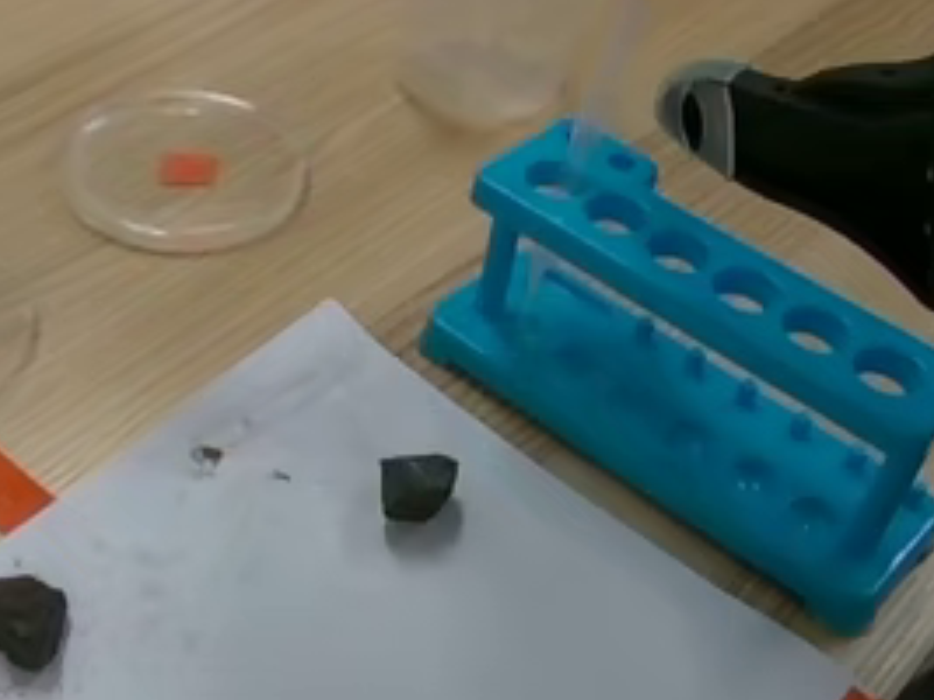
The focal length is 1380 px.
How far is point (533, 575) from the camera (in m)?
0.397
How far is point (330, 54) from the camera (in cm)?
57.3
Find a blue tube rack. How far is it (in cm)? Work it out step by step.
Position in the image: (606, 337)
Edge pixels: (627, 478), (772, 260)
Size in the image = sqrt((772 - 627)^2 + (478 - 260)^2) = 262 px
Actual size ≈ 7.6 cm
Depth = focal length * actual size / size in the image = 1380 * 7.6 / 262 = 40.0 cm
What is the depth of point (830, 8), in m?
0.630
